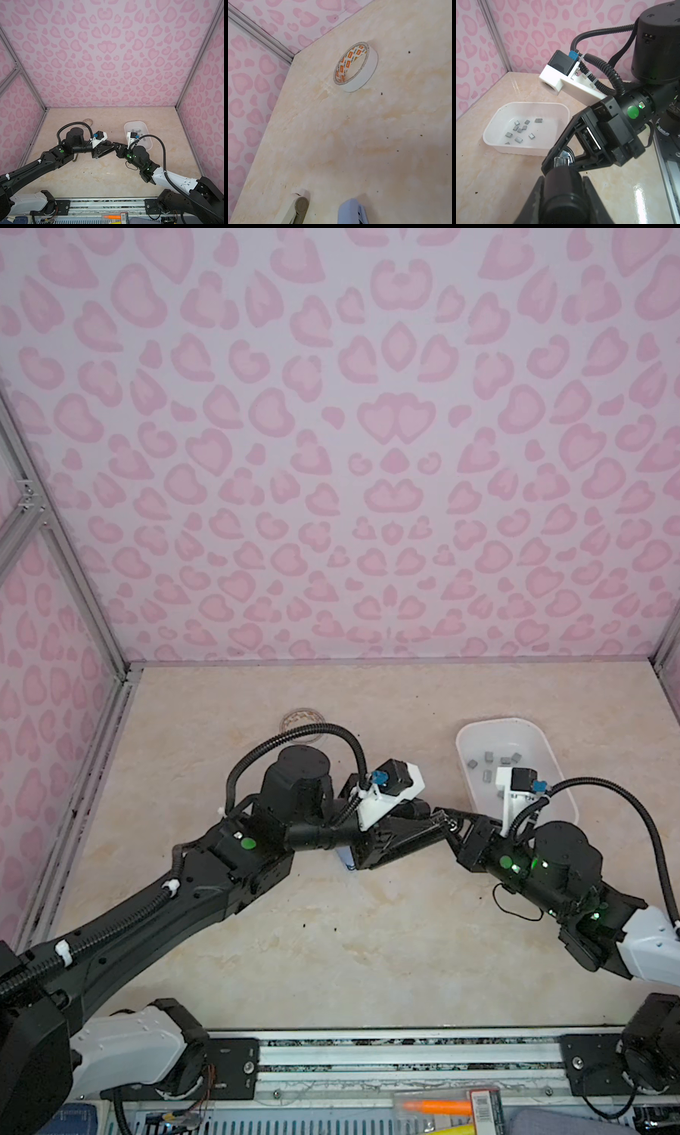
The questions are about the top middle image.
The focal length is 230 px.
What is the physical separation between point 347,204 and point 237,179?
20.94 inches

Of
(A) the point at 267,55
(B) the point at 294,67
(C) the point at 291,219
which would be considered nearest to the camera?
(C) the point at 291,219

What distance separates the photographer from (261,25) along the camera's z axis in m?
0.775

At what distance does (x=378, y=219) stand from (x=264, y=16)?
673mm

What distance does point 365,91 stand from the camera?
0.423 metres

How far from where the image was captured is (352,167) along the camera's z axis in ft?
1.175

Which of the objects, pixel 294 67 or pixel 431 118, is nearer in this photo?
pixel 431 118

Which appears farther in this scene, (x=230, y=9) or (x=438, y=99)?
(x=230, y=9)

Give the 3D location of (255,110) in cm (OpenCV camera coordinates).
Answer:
(-29.7, -0.3, 76.5)

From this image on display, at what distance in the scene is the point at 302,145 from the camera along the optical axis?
49.2 centimetres

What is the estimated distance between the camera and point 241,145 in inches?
28.23

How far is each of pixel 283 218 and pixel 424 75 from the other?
0.290 metres

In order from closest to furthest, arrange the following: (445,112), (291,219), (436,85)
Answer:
(445,112) < (436,85) < (291,219)

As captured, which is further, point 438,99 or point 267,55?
point 267,55

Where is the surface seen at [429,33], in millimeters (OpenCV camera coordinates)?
(128, -109, 376)

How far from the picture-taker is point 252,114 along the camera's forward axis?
0.756 m

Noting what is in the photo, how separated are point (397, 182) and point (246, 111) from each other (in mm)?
597

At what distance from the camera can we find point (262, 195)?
1.695 ft

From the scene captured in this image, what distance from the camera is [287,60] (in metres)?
0.855

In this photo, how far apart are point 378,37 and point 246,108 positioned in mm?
492

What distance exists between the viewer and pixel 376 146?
345 millimetres

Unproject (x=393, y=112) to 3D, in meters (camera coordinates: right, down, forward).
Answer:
(0.073, 0.002, 0.353)

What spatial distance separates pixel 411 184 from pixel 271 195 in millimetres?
321
